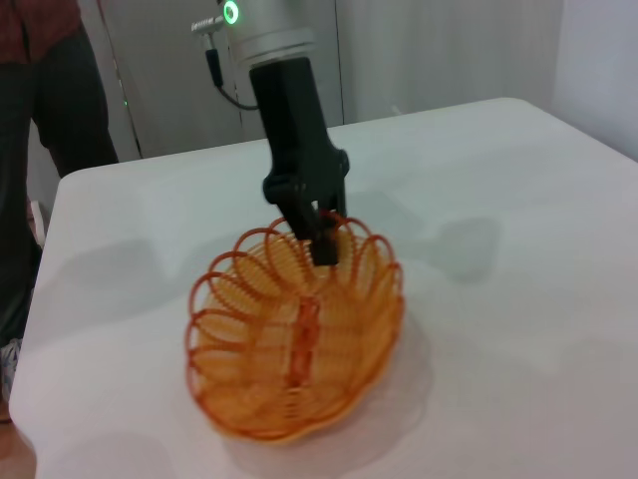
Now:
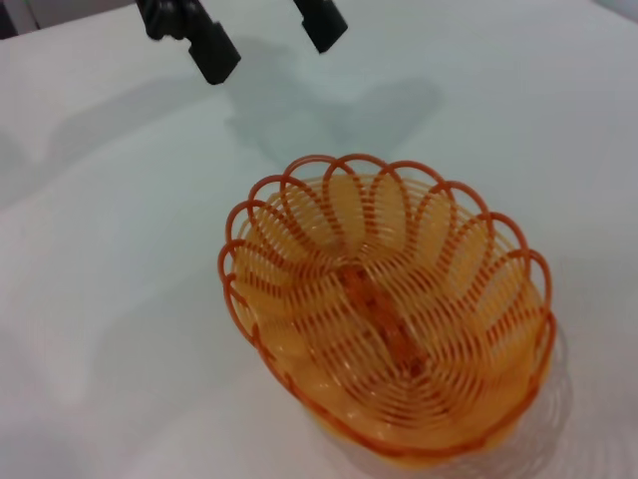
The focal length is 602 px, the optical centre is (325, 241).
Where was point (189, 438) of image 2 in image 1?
out of view
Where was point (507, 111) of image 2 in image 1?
[587, 273]
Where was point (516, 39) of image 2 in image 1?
[595, 206]
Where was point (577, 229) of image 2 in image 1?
out of view
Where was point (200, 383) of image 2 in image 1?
out of view
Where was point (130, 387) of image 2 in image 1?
out of view
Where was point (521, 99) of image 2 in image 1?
[601, 263]
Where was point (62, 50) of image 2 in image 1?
[183, 175]
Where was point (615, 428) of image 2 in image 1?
out of view
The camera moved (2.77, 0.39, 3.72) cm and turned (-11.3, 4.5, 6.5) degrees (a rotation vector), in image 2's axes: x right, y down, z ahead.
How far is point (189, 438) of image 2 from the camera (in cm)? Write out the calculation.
Same point in image 1: out of view, so can't triangulate
Depth by eye ≈ 26.1 cm
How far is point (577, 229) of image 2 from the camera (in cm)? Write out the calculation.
Same point in image 1: out of view, so can't triangulate
Depth by eye ≈ 33.2 cm
